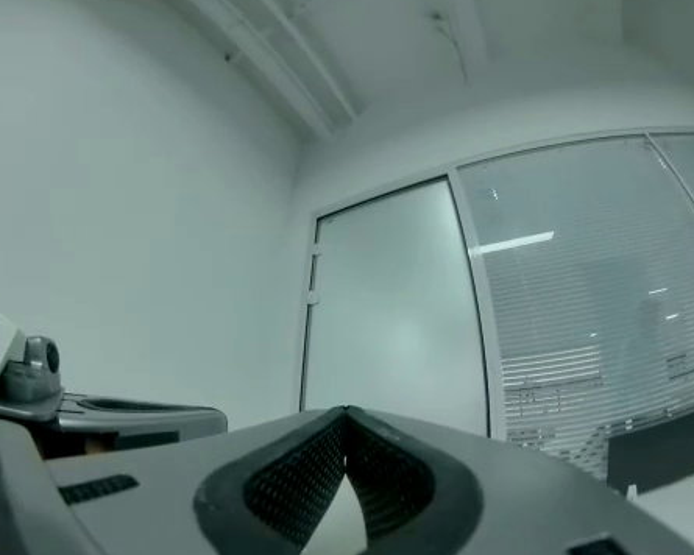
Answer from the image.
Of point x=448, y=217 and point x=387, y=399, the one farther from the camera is point x=448, y=217.
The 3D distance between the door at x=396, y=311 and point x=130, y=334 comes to 117.3 centimeters.
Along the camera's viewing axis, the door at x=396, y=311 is 109.8 centimeters out.
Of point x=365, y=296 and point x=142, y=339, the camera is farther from point x=365, y=296.
